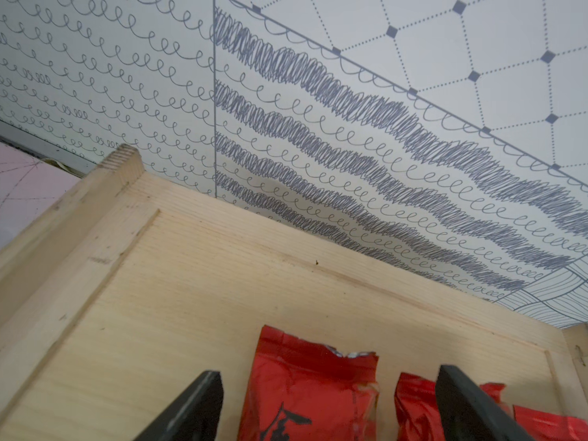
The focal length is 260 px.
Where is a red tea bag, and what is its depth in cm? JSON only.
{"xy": [308, 412], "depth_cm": 9.3}
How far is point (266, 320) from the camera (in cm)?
13.1
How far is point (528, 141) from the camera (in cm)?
21.6
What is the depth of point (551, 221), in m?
0.259
